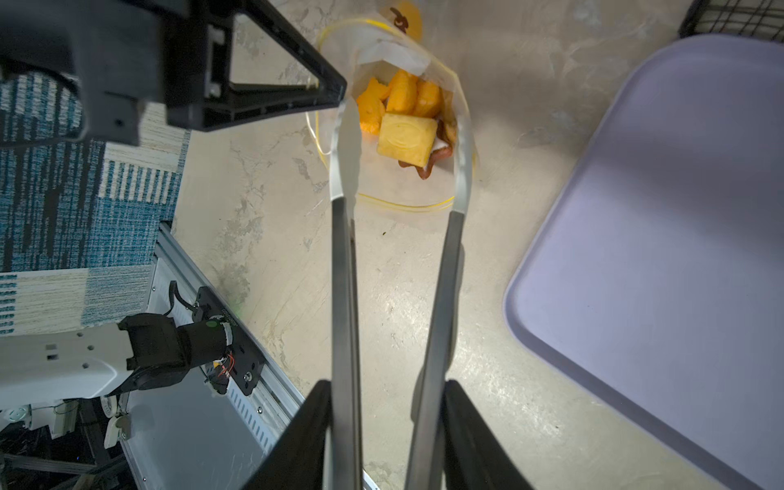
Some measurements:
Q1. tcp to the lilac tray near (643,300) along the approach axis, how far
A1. 0.096 metres

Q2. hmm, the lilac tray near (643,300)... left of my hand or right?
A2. Right

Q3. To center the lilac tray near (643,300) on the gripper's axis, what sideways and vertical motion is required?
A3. Right by 0.179 metres, then down by 0.033 metres

